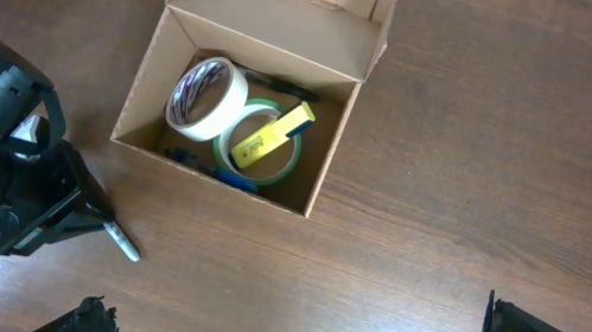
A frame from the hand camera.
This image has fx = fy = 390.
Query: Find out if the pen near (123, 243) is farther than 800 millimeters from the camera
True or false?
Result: false
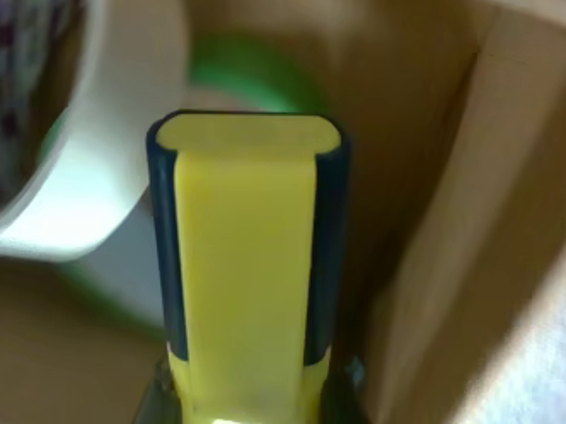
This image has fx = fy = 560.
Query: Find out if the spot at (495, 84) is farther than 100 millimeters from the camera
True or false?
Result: true
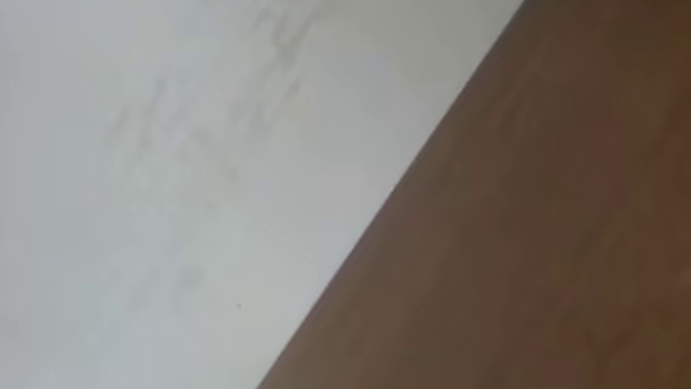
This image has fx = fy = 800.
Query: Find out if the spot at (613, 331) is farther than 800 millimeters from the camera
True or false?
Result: false
